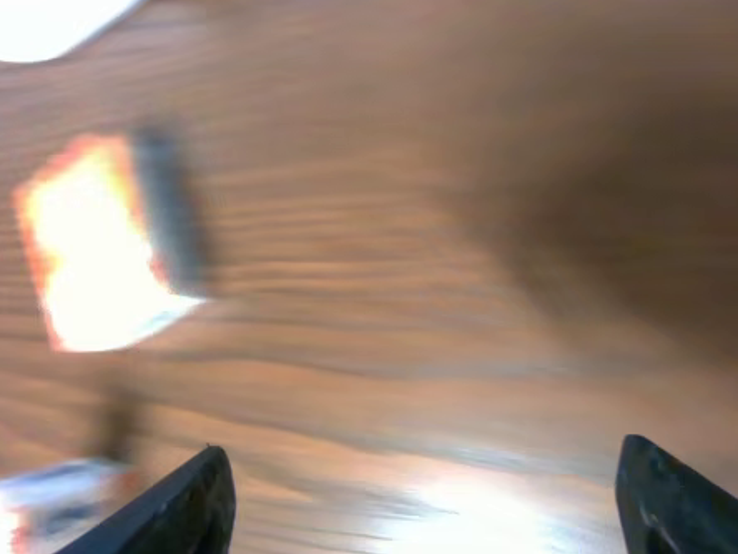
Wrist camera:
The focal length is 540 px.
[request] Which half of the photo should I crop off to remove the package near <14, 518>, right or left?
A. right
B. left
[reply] B
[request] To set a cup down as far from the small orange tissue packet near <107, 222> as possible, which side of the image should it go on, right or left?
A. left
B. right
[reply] B
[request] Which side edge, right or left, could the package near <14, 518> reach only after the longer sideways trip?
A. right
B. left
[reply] A
